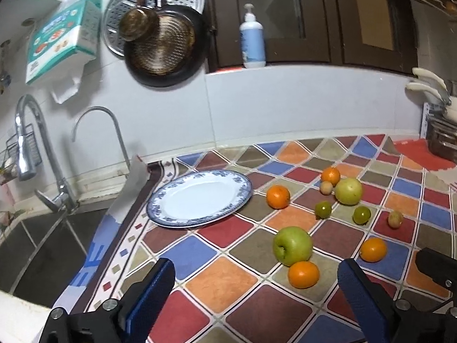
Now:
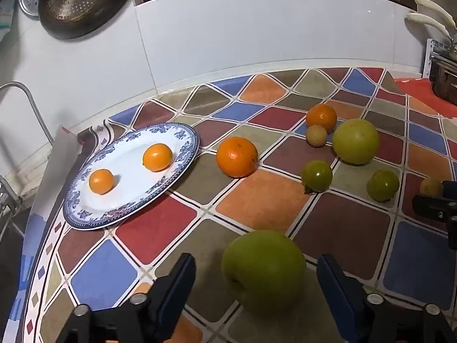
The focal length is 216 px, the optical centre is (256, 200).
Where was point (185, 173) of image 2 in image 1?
[245, 203]
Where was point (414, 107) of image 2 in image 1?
[404, 165]
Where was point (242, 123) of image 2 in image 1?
[279, 177]
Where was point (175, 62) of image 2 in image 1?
[231, 125]
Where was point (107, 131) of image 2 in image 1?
[173, 166]
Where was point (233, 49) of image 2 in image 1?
[273, 120]
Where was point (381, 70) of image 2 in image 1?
[383, 136]
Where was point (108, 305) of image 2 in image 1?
[195, 269]
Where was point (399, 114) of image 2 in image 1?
[389, 172]
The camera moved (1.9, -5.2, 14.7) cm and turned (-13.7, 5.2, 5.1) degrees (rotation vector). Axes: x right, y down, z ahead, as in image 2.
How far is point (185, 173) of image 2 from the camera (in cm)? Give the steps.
Same point in image 1: (245, 203)
Lens distortion: small
With the camera's turn undone = (245, 203) rotated by (13.7, -5.2, -5.1) degrees = (223, 152)
Parallax in x = 223 − 185 = 38 px
Pixels from centre = 223 − 256 = -33 px
Depth = (focal length × move right − pixels from centre × move ahead) / parallax = (216 × 1.9 − (-33) × 14.7) / 38 = (410.4 − (-485.1)) / 38 = 895.5 / 38 = 23.6 cm
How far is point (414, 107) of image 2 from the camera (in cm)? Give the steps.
Same point in image 1: (404, 165)
Lens distortion: too large to triangulate
Depth ≈ 32.0 cm
